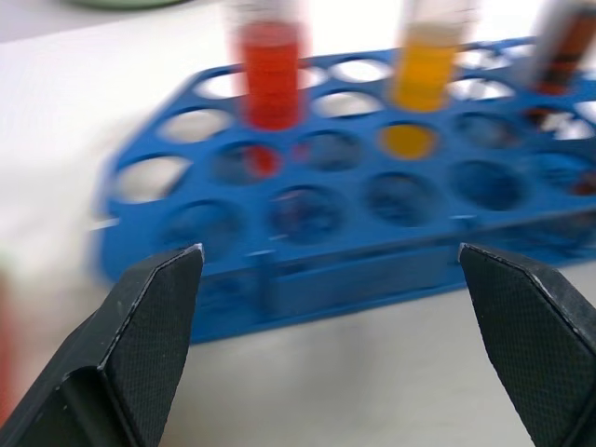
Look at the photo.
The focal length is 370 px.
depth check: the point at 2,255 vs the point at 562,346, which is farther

point at 2,255

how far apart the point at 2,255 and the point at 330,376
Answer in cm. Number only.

16.0

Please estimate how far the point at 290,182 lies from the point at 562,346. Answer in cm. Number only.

9.9

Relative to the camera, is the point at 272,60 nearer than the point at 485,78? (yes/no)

yes

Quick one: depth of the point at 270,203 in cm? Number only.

13.4

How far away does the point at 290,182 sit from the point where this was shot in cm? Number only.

14.1

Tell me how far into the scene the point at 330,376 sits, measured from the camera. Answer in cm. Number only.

13.5

